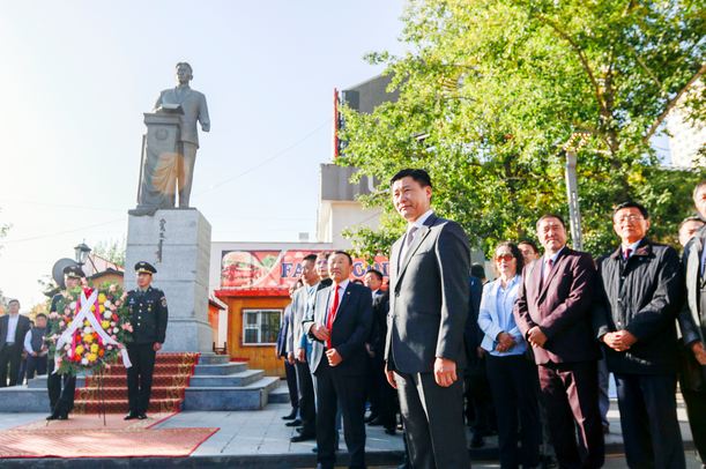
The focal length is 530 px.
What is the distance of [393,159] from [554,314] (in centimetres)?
1076

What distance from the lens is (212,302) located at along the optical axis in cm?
1886

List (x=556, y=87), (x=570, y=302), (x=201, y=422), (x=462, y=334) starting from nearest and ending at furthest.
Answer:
(x=462, y=334) < (x=570, y=302) < (x=201, y=422) < (x=556, y=87)

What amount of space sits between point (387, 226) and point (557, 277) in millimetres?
11844

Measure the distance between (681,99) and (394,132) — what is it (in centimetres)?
697

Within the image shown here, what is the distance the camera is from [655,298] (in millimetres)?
3926

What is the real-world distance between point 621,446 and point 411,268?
3.88 m

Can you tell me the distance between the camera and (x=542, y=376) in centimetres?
434

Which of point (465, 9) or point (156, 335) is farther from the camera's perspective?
point (465, 9)

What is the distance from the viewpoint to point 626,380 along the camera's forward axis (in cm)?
393

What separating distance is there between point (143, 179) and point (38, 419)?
504 centimetres

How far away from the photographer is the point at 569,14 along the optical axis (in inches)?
419

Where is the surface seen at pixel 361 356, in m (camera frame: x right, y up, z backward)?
(0.07, -1.13, -4.92)

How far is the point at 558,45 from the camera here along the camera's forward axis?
34.8 ft

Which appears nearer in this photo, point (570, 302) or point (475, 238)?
point (570, 302)

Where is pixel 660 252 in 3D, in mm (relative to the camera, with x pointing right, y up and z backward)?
(2341, -136, -4059)

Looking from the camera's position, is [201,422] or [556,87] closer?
[201,422]

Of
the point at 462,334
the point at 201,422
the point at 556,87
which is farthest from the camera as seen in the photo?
the point at 556,87

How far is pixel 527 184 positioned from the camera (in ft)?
44.3

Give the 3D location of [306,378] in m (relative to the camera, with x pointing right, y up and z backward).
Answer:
(-0.56, -1.76, -6.51)

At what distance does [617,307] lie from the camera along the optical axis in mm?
4098

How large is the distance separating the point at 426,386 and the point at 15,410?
26.0 ft

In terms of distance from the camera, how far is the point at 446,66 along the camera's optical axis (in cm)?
1538
